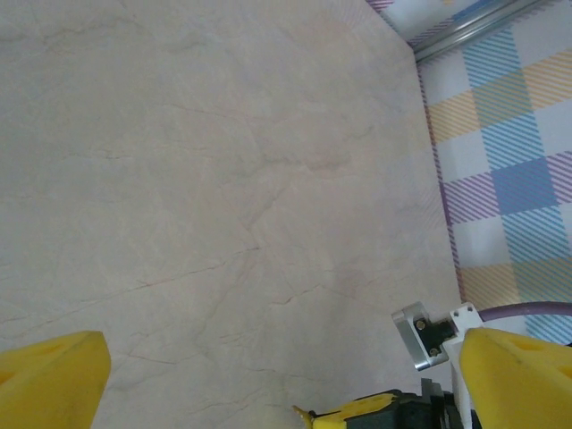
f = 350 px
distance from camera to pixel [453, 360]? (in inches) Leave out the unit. 8.6
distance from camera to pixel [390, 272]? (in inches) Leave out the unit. 17.4
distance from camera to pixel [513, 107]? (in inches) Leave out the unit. 25.8
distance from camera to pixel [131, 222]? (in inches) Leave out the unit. 8.4
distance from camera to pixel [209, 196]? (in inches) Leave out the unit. 10.3
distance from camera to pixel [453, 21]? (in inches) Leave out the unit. 27.4
